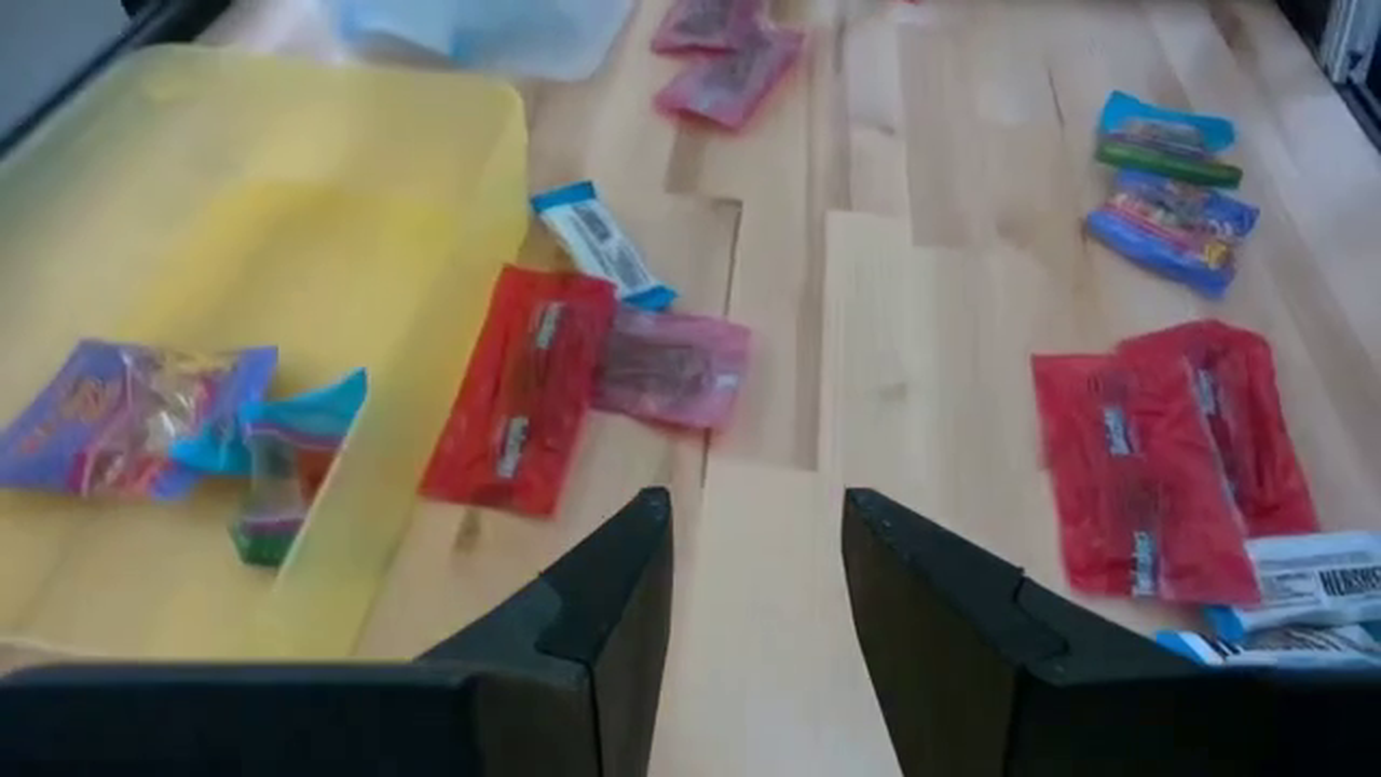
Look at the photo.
Input: Find the true width of the red packet @ (518, 389). Give it in inches.
Output: Around 2.1 inches
Input: Quick one: depth of the red packet @ (518, 389) in inches?
Output: Around 11.0 inches
